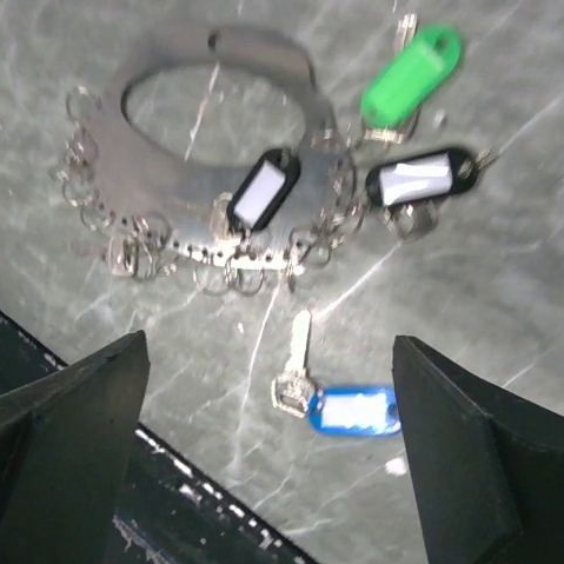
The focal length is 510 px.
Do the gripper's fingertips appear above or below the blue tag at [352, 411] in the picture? above
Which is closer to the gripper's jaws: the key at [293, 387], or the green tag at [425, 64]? key
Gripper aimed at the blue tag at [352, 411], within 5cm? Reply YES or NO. NO
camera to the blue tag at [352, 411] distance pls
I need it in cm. 24.6
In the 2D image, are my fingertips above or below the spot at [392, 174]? below
